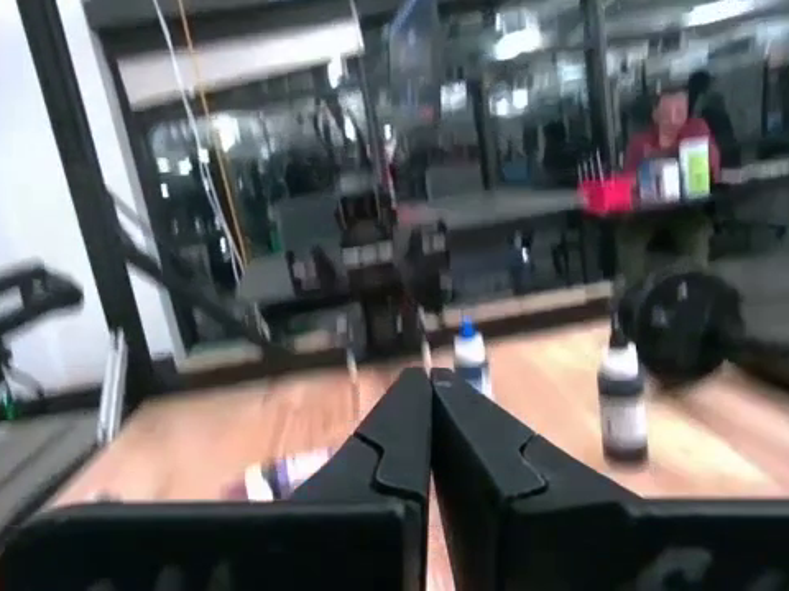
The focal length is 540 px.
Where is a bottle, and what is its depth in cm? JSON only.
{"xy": [620, 378], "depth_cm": 41.8}
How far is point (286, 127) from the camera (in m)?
3.28
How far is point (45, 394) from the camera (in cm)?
81.6
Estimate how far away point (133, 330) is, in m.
0.76
